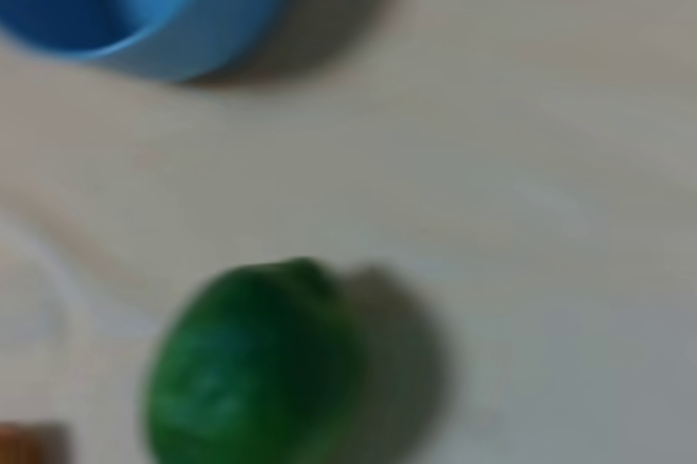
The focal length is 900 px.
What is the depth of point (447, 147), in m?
0.32
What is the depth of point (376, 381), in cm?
32.8
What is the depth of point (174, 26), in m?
0.29
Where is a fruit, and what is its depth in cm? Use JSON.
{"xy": [258, 375], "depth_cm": 26.8}
